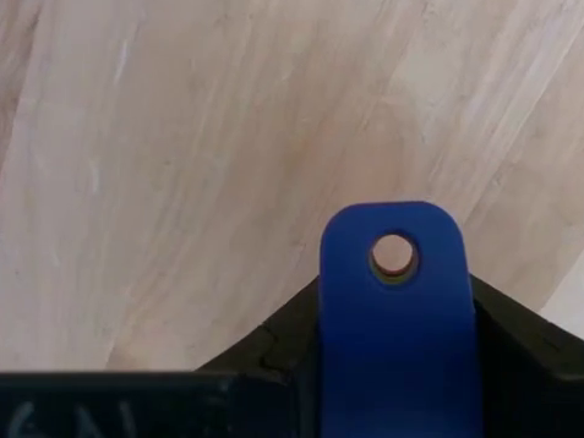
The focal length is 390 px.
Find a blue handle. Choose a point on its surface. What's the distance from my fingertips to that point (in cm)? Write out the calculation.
Where the fingertips would meet: at (384, 287), depth ~ 10.9 cm
Blue handle: at (400, 378), depth ~ 7.3 cm
Ahead = object depth - fingertip depth = 7.3 - 10.9 = -3.6 cm
Right of the fingertips ~ 0.0 cm
Down from the fingertips ~ 1.1 cm
Distance = sqrt(ahead**2 + right**2 + down**2) = sqrt((-3.6)**2 + 0.0**2 + 1.1**2) = 3.8 cm
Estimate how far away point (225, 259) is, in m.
0.130
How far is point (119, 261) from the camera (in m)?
0.126
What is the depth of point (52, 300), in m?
0.128
